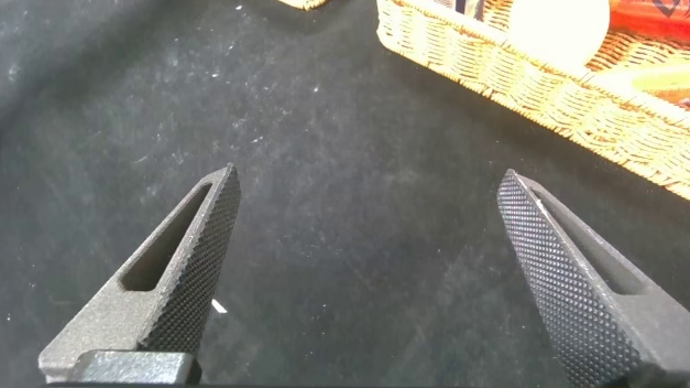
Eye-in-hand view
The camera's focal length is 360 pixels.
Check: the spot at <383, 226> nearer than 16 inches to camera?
yes
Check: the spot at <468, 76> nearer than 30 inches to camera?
yes
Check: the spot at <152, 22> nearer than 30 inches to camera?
yes
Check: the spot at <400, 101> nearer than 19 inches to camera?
yes
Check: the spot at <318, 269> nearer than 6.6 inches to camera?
no
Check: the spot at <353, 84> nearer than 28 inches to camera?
yes
